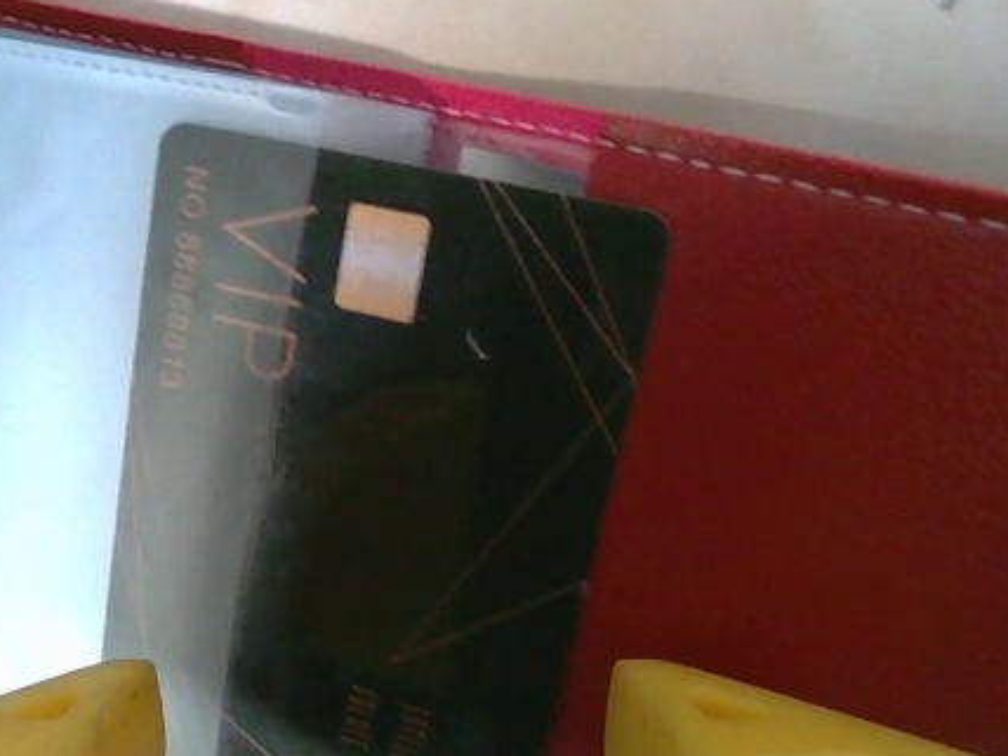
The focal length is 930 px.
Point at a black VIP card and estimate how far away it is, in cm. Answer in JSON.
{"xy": [387, 368], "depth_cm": 9.7}
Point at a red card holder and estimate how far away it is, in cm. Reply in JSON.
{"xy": [874, 500], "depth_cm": 8.4}
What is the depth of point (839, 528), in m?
0.086
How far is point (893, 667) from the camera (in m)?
0.085
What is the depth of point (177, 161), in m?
0.102
